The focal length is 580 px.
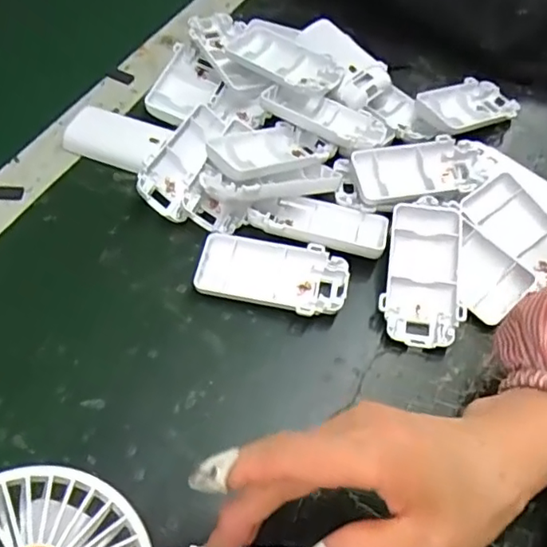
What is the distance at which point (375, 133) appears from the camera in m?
0.443

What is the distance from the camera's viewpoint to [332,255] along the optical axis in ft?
1.237

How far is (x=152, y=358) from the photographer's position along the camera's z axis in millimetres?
345

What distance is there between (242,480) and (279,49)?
14.52 inches

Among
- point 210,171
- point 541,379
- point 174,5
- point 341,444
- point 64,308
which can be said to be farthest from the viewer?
point 174,5

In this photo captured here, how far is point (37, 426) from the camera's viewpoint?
1.045 feet

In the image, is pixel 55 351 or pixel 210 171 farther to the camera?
pixel 210 171

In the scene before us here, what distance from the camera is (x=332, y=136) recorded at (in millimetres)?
423

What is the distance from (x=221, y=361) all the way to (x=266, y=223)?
9.6cm

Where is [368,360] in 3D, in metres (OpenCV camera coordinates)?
(0.058, 0.053, 0.354)

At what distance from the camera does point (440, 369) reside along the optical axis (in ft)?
1.164

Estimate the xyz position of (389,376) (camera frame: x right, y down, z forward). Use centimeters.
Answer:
(7.0, 6.3, 35.1)

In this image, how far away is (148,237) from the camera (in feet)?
1.300

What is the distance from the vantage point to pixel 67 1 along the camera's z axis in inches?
48.89

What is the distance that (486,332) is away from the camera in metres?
0.368

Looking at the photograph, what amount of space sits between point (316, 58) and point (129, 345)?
0.885ft

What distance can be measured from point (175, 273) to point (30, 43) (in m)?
1.191

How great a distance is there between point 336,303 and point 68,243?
0.181 m

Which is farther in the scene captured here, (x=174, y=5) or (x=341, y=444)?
(x=174, y=5)

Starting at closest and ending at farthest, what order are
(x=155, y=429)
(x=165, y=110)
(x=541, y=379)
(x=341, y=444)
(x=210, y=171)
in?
(x=341, y=444)
(x=541, y=379)
(x=155, y=429)
(x=210, y=171)
(x=165, y=110)

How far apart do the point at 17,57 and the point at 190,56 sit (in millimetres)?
1056

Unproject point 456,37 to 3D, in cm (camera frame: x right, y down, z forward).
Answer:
(16.6, -21.5, 52.6)

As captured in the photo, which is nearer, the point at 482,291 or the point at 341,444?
the point at 341,444
